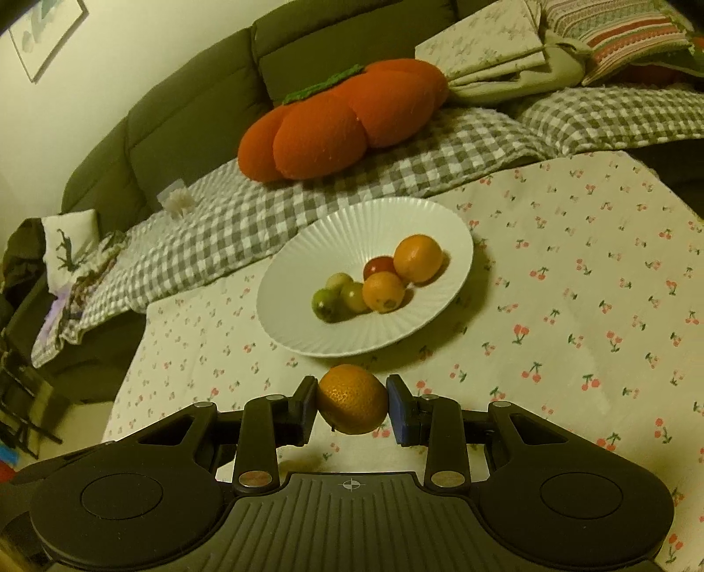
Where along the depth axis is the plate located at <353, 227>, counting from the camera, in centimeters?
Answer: 36.6 cm
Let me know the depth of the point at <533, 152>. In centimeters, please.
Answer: 32.4 cm
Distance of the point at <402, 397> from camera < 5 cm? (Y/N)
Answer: N
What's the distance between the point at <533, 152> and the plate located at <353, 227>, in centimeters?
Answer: 24.2 cm
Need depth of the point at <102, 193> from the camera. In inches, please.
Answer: 36.9 in
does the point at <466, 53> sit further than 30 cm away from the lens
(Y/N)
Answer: Y
